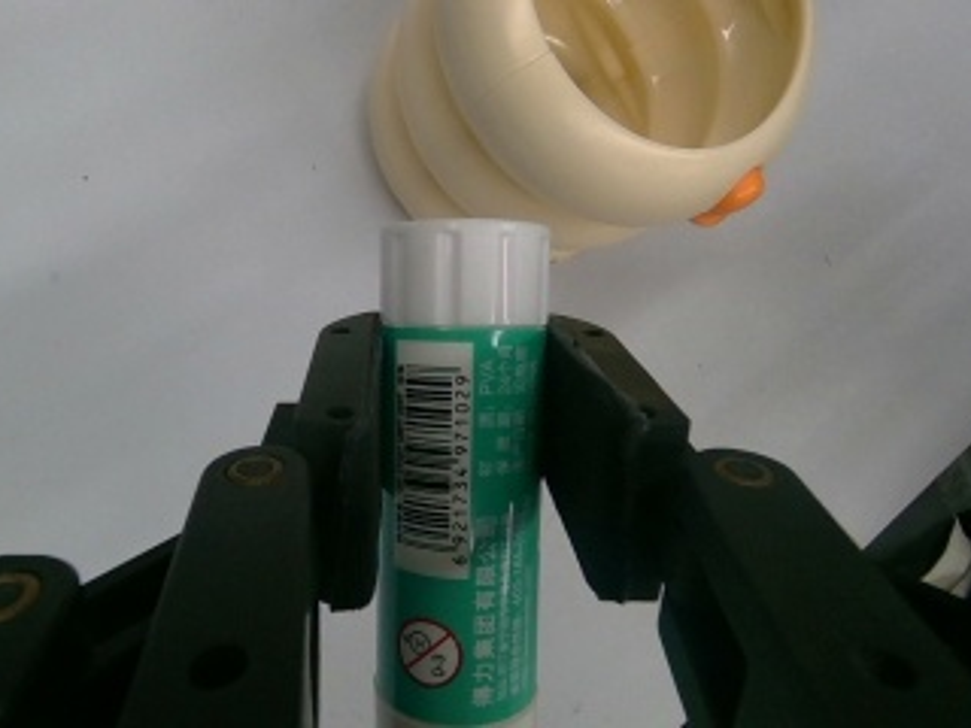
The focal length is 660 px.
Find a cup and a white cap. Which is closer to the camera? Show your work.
Cup: pixel (599, 113), depth ≈ 14.4 cm
White cap: pixel (462, 271), depth ≈ 8.1 cm
Compare the depths: 8.1 < 14.4
Closer: white cap
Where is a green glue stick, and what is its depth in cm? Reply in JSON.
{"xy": [459, 456], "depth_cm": 8.3}
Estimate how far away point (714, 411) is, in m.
0.274
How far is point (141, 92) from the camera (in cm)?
20.7
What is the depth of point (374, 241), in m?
0.230
